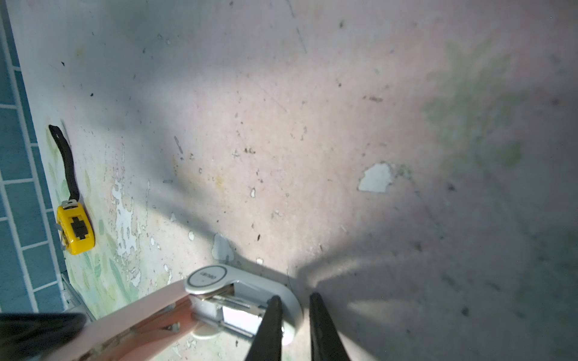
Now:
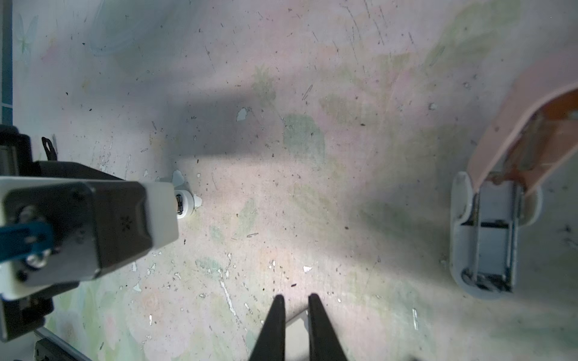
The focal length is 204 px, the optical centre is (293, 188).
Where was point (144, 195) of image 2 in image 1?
moved
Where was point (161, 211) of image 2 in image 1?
moved
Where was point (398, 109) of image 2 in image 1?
out of view
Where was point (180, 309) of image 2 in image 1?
out of view
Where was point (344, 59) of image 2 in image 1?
out of view
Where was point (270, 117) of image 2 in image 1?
[478, 216]
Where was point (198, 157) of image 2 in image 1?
[259, 230]
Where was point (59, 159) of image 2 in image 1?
[73, 154]
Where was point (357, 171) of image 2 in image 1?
out of view
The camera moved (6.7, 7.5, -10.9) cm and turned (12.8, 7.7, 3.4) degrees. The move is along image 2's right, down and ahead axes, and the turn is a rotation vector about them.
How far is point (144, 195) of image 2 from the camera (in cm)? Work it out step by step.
Same point in image 1: it moved, so can't triangulate
Depth by eye ≈ 8.3 cm
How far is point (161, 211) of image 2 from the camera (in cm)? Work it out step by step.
Same point in image 1: it moved, so can't triangulate
Depth by eye ≈ 9.3 cm
